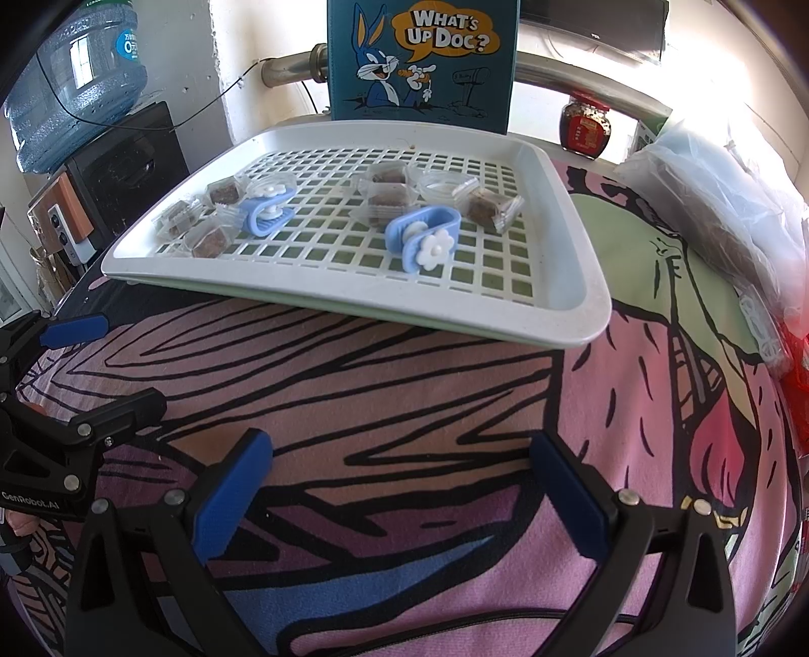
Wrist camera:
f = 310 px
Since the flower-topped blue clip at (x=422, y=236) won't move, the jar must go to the left in the image to meet it.
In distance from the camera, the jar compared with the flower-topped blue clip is farther.
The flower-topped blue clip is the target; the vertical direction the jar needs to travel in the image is down.
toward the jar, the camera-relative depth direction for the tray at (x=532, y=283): farther
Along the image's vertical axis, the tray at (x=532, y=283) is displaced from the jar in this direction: down.
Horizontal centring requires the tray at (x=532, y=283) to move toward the left.
